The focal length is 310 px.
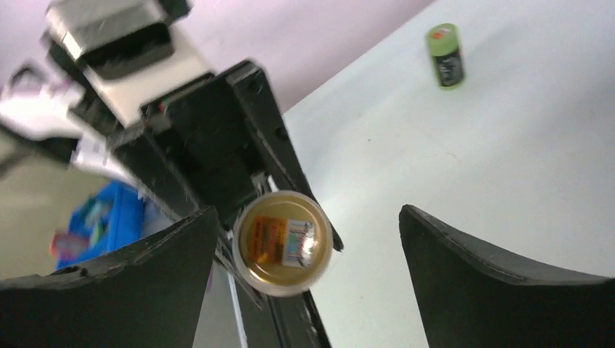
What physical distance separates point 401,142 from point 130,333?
538 mm

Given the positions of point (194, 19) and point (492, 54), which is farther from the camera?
point (194, 19)

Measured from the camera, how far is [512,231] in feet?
1.320

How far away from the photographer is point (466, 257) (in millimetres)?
85

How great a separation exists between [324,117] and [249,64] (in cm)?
52.9

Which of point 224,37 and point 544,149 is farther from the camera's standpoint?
point 224,37

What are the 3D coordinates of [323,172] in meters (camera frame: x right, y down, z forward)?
(0.027, -0.006, 0.614)

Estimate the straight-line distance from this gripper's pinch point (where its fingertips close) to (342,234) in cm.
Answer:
38.5

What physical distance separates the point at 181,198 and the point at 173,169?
1.7 cm

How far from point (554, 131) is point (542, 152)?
0.128 ft

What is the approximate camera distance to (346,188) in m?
0.568

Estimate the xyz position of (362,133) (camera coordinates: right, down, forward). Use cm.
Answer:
(10.4, -8.2, 61.8)

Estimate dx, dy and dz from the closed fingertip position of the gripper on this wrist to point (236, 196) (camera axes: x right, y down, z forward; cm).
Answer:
(-5.3, -0.2, 7.8)

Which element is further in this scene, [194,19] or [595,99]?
[194,19]

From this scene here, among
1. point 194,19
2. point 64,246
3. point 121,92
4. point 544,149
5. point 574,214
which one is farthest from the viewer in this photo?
point 64,246

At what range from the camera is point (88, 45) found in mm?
125

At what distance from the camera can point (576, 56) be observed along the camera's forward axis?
486 millimetres

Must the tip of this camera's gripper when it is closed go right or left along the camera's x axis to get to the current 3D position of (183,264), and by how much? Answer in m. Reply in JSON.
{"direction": "left", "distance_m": 0.043}

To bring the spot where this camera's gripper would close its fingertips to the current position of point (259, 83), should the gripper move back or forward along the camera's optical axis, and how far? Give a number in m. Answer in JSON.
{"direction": "forward", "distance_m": 0.030}

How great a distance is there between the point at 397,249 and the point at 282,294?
1.224 feet

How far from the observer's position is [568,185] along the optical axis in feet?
1.304

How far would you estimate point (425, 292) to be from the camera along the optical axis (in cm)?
11.6

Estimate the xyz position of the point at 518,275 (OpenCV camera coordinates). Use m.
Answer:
(0.045, 0.022, 0.067)

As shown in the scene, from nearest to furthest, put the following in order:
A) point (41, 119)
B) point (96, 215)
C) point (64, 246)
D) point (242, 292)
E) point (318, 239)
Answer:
point (318, 239) < point (41, 119) < point (242, 292) < point (64, 246) < point (96, 215)

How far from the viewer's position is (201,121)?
0.607ft

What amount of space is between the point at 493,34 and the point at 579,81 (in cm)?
18.7

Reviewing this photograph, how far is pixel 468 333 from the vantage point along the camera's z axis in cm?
8.4
